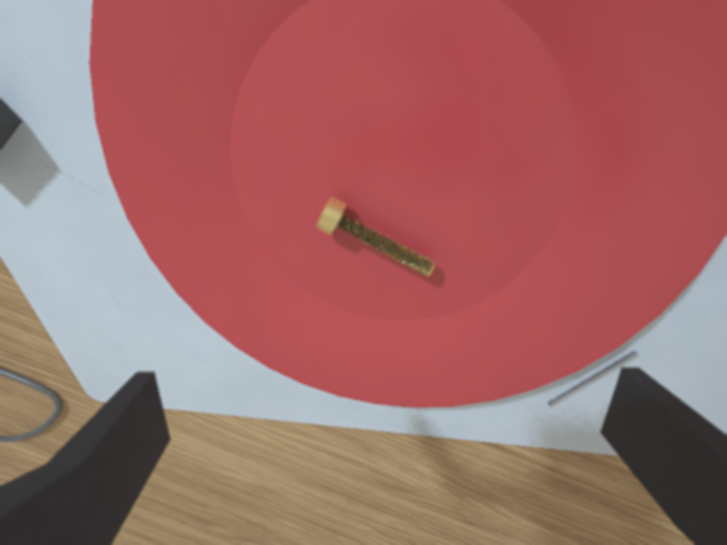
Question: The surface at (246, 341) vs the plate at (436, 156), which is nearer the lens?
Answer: the plate at (436, 156)

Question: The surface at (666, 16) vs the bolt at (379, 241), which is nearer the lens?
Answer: the surface at (666, 16)

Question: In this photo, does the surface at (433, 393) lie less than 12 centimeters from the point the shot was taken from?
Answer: no

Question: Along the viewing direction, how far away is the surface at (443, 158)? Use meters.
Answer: ~0.147 meters

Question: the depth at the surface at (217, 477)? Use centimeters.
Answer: ~31.5 centimeters

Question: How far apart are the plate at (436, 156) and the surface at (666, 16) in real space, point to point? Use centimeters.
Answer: ~7.7 centimeters

